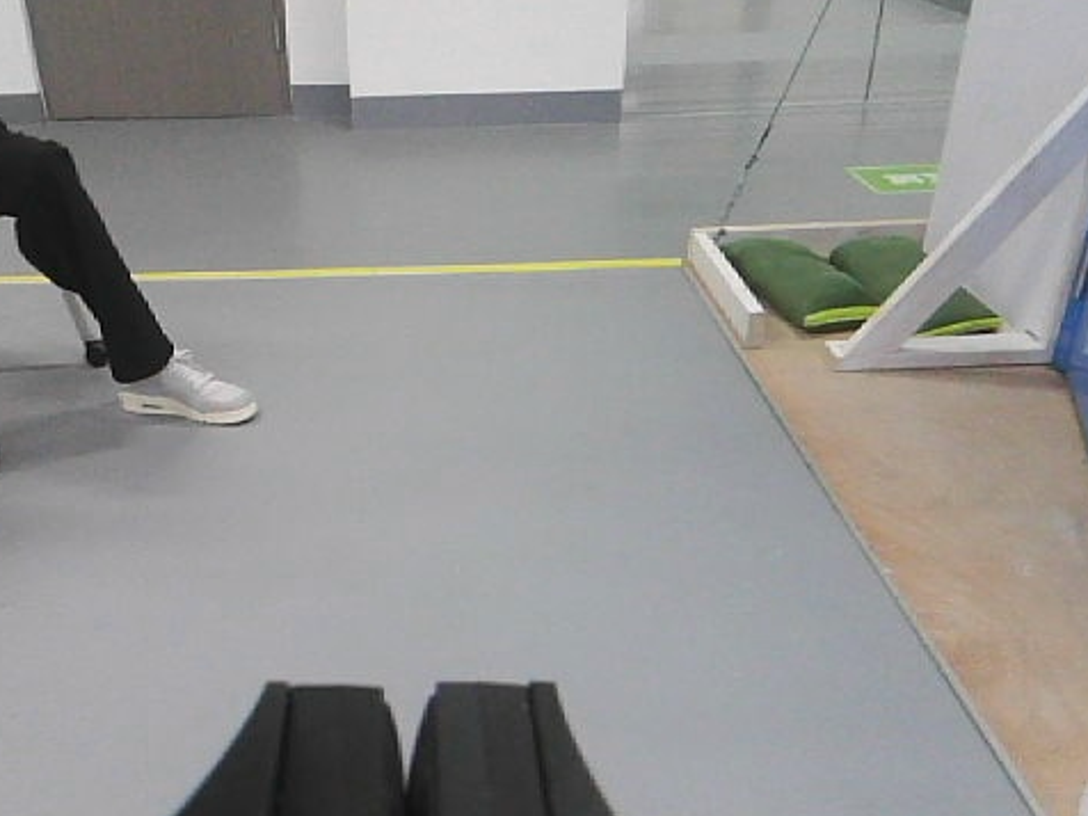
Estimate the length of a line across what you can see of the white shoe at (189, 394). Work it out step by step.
Real size ≈ 10.7 cm
Edges: (186, 417), (194, 361)
Apparent size = √((194 − 186)² + (417 − 361)²) = 57 px
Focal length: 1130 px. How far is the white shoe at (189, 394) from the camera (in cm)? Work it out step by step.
Distance from the camera = focal length × real size ÷ apparent size = 1130 × 10.7 ÷ 57 = 212.1 cm
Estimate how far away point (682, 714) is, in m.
1.406
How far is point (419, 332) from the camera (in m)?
2.461
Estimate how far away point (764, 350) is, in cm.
228.7
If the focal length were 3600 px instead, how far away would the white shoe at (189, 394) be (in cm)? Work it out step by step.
Distance from the camera = focal length × real size ÷ apparent size = 3600 × 10.7 ÷ 57 = 675.8 cm
